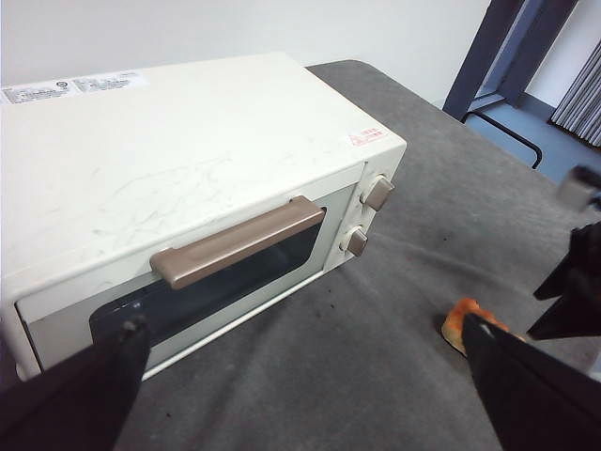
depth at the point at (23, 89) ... 34.1 centimeters
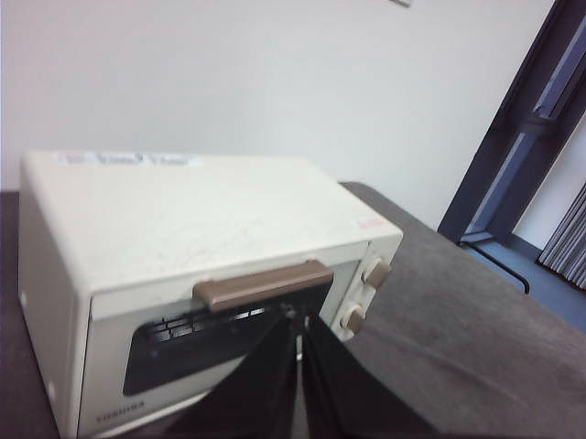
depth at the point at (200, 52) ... 73.7 centimeters
